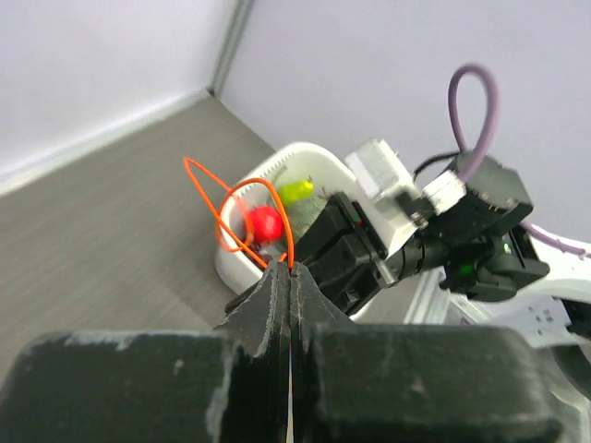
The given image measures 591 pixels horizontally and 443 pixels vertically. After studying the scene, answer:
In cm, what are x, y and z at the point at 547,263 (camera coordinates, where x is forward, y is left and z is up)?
(33.8, -23.6, -3.8)

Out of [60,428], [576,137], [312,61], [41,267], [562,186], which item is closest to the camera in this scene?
[60,428]

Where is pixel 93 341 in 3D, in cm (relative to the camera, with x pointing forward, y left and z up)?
(3.4, 1.9, -1.1)

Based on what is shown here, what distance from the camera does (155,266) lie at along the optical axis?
0.626m

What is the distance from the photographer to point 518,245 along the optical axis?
0.340 metres

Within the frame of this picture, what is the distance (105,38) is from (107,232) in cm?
31.8

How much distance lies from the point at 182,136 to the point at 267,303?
0.790 meters

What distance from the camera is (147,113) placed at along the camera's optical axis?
0.800m

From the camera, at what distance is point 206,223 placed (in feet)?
2.350

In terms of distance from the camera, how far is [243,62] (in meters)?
0.887

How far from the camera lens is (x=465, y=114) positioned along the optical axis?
0.703 m

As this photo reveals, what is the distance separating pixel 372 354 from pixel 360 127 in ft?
2.755

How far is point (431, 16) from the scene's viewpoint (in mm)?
643

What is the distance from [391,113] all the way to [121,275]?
616 mm

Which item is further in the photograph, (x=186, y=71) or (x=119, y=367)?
(x=186, y=71)

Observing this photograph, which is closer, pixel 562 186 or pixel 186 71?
pixel 562 186

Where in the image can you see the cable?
(222,205)

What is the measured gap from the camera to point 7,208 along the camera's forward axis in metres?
0.573
